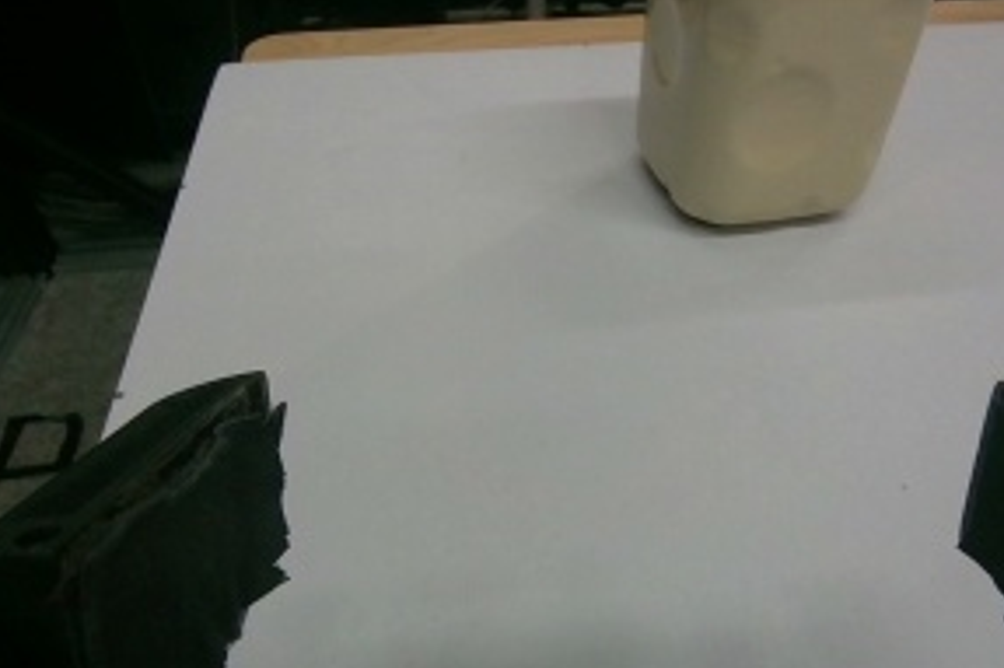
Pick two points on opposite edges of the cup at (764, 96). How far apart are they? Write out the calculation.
Real size ≈ 9.3 cm
Edges: (641, 96), (900, 96)
Size in the image = 900 - 641 = 259 px
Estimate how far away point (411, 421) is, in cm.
22.2
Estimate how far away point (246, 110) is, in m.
0.360
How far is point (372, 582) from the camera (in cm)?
18.5
